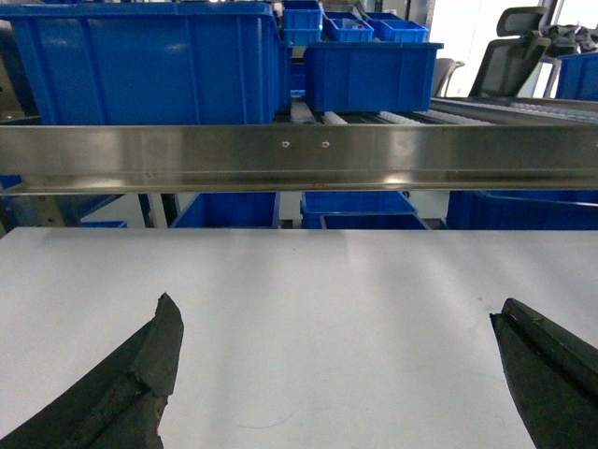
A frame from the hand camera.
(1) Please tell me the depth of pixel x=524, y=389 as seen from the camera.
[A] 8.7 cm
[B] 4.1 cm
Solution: [A]
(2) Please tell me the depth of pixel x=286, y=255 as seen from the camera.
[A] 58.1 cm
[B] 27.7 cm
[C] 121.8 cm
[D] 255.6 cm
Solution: [A]
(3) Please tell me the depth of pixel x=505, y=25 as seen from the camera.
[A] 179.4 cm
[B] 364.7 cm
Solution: [A]
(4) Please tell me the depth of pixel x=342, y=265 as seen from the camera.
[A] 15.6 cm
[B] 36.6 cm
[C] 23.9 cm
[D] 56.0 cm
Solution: [D]
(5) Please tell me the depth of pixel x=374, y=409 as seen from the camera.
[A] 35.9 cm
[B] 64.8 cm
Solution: [A]
